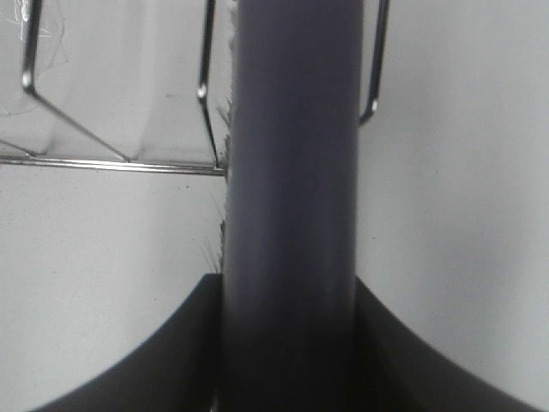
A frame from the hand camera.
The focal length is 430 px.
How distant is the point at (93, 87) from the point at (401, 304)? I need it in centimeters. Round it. 18 cm.
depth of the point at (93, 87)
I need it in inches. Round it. 8 in.
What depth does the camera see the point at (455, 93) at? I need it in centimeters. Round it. 22 cm.
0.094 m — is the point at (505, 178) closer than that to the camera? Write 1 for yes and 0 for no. 0
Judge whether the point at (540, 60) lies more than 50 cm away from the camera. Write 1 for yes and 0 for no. 0
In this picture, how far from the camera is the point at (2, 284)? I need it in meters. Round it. 0.19 m.
